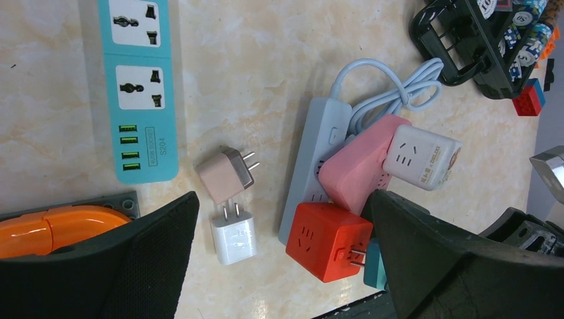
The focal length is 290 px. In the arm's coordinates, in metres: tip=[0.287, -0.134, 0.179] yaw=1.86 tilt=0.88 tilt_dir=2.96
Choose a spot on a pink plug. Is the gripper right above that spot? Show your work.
Pink plug: at (225, 174)
Going straight down, the gripper lands at: (215, 165)
Offset right in the image ≈ 0.008 m
Offset up in the image ≈ -0.009 m
Image right, in the arm's axes = (cos(yaw), sin(yaw)) = (cos(1.86), sin(1.86)) = (-0.285, 0.958)
Image up, in the arm's axes = (-sin(yaw), cos(yaw)) = (-0.958, -0.285)
Move = offset right · image right + offset up · image up = 0.008 · (-0.285, 0.958) + (-0.009) · (-0.958, -0.285) = (0.006, 0.010) m
New position = tip + move = (0.287, -0.134) + (0.006, 0.010) = (0.293, -0.124) m
Length of the move = √(0.006² + 0.010²) = 0.012 m
Lined up (within 0.02 m)? 0.012 < 0.02, so yes
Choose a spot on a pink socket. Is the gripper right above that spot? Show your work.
Pink socket: at (355, 169)
Going straight down, the gripper lands at: (215, 165)
Offset right in the image ≈ 0.127 m
Offset up in the image ≈ -0.007 m
Image right, in the arm's axes = (cos(yaw), sin(yaw)) = (cos(1.86), sin(1.86)) = (-0.285, 0.958)
Image up, in the arm's axes = (-sin(yaw), cos(yaw)) = (-0.958, -0.285)
Move = offset right · image right + offset up · image up = 0.127 · (-0.285, 0.958) + (-0.007) · (-0.958, -0.285) = (-0.029, 0.124) m
New position = tip + move = (0.287, -0.134) + (-0.029, 0.124) = (0.258, -0.010) m
Length of the move = √((-0.029)² + 0.124²) = 0.127 m
Lined up (within 0.02 m)? 0.127 ≥ 0.02, so no
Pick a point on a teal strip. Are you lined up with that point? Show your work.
Teal strip: at (140, 87)
Going straight down, the gripper lands at: (215, 165)
Offset right in the image ≈ -0.062 m
Offset up in the image ≈ 0.068 m
Image right, in the arm's axes = (cos(yaw), sin(yaw)) = (cos(1.86), sin(1.86)) = (-0.285, 0.958)
Image up, in the arm's axes = (-sin(yaw), cos(yaw)) = (-0.958, -0.285)
Move = offset right · image right + offset up · image up = -0.062 · (-0.285, 0.958) + 0.068 · (-0.958, -0.285) = (-0.047, -0.079) m
New position = tip + move = (0.287, -0.134) + (-0.047, -0.079) = (0.240, -0.213) m
Length of the move = √((-0.047)² + (-0.079)²) = 0.092 m
Lined up (within 0.02 m)? 0.092 ≥ 0.02, so no
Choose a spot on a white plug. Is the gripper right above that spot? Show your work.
White plug: at (235, 234)
Going straight down, the gripper lands at: (215, 165)
Offset right in the image ≈ 0.018 m
Offset up in the image ≈ -0.071 m
Image right, in the arm's axes = (cos(yaw), sin(yaw)) = (cos(1.86), sin(1.86)) = (-0.285, 0.958)
Image up, in the arm's axes = (-sin(yaw), cos(yaw)) = (-0.958, -0.285)
Move = offset right · image right + offset up · image up = 0.018 · (-0.285, 0.958) + (-0.071) · (-0.958, -0.285) = (0.063, 0.037) m
New position = tip + move = (0.287, -0.134) + (0.063, 0.037) = (0.350, -0.097) m
Length of the move = √(0.063² + 0.037²) = 0.073 m
Lined up (within 0.02 m)? 0.073 ≥ 0.02, so no
